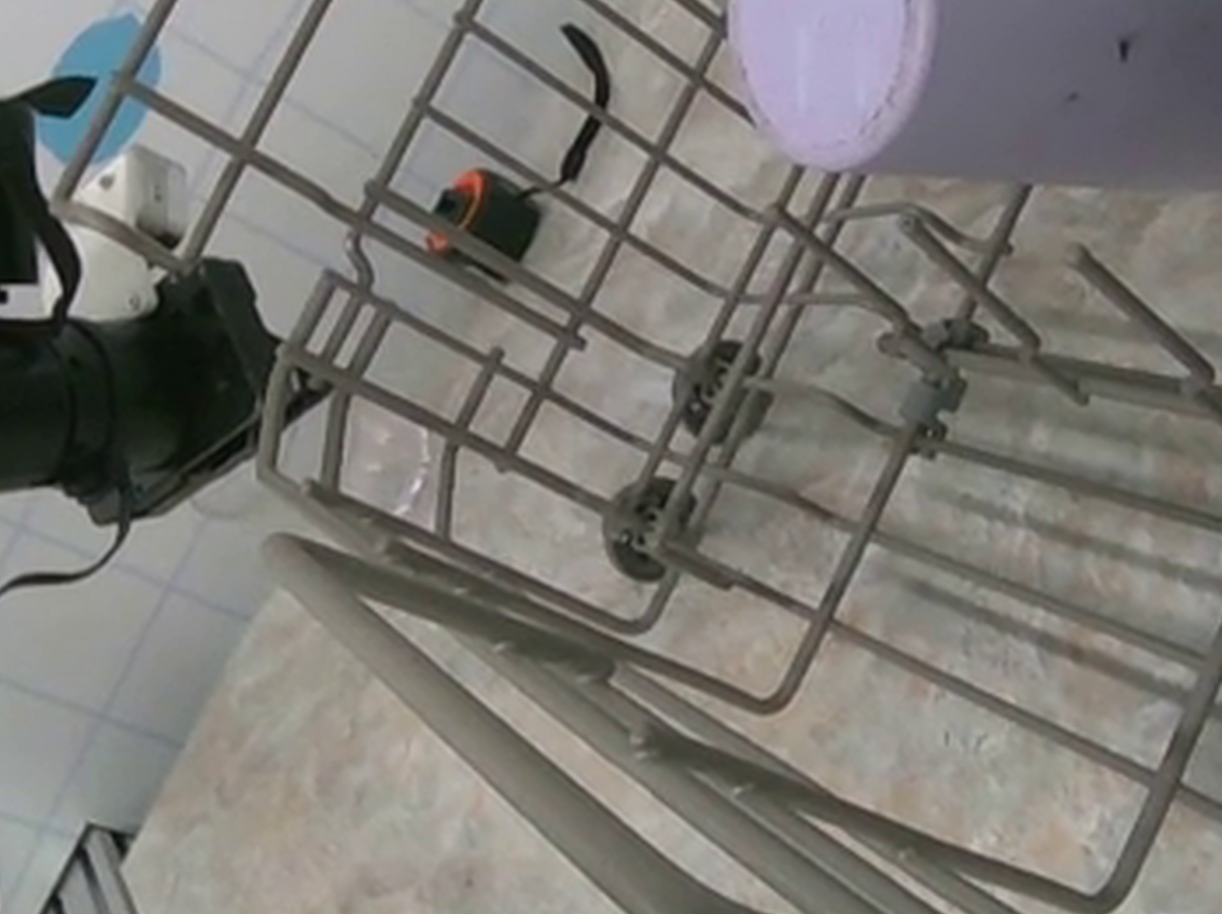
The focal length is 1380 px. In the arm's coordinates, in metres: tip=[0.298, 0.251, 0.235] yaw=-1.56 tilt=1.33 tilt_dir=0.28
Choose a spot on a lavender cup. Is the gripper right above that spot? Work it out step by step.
Lavender cup: pixel (1017, 8)
Where the gripper would land: below the image
Gap right in the image ≈ 0.010 m
Gap up in the image ≈ 0.184 m
Image right, in the arm's axes = (cos(yaw), sin(yaw)) = (cos(-1.56), sin(-1.56)) = (0.011, -1.000)
Image up, in the arm's axes = (-sin(yaw), cos(yaw)) = (1.000, 0.011)
Move = gap right · image right + gap up · image up = 0.010 · (0.011, -1.000) + 0.184 · (1.000, 0.011) = (0.184, -0.008) m
Goal = tip + move = (0.298, 0.251) + (0.184, -0.008) = (0.482, 0.243) m
Distance to move = √(0.184² + (-0.008)²) = 0.184 m
Lined up (within 0.02 m)? 0.184 ≥ 0.02, so no
